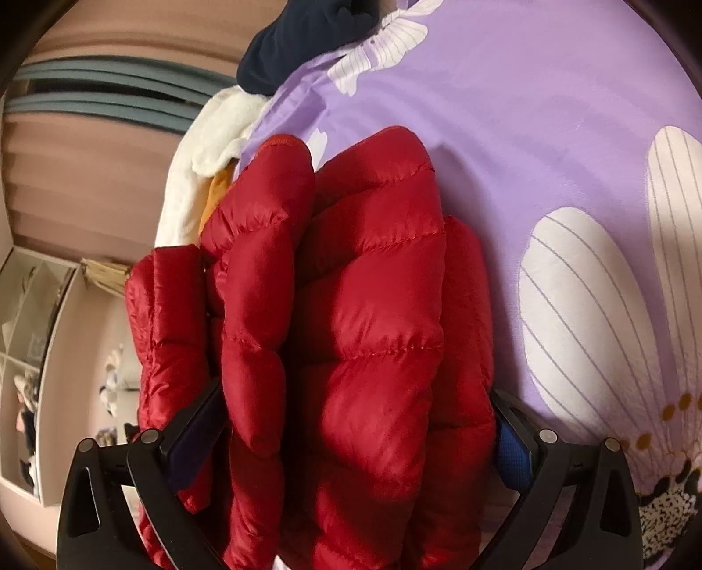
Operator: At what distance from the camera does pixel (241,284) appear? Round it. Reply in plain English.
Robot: The camera is separated from pixel (241,284) by 8 cm.
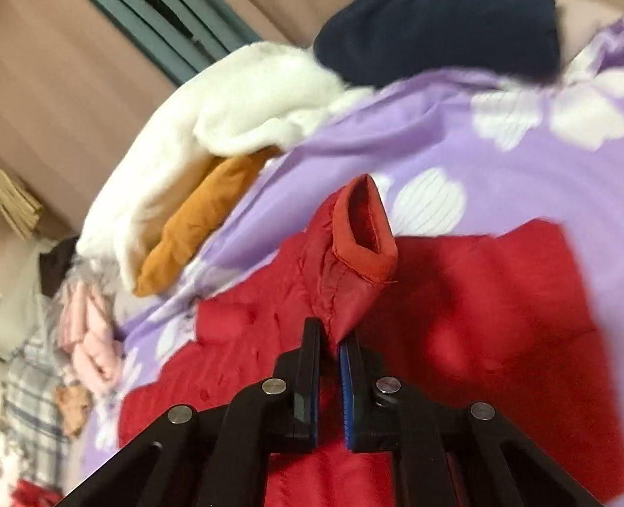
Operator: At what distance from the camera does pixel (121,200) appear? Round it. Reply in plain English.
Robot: The camera is separated from pixel (121,200) by 43 cm.
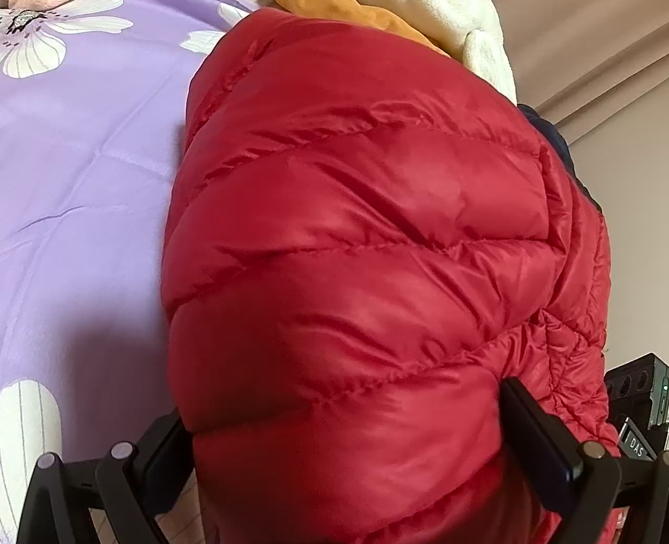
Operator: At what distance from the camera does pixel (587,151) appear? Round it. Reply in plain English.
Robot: The camera is separated from pixel (587,151) by 107 cm.
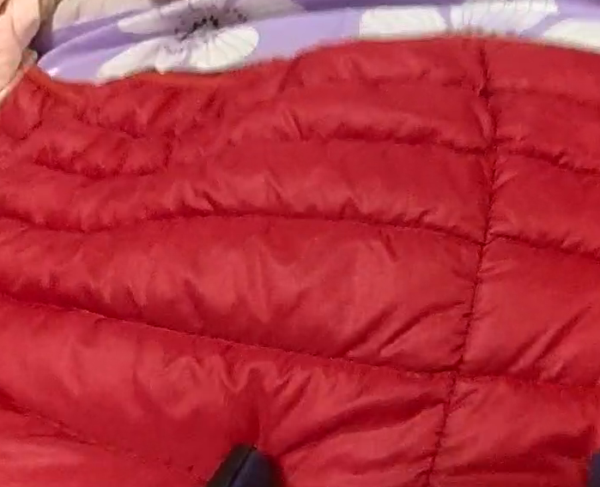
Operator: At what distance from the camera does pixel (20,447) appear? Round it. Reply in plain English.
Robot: The camera is separated from pixel (20,447) by 12 cm.
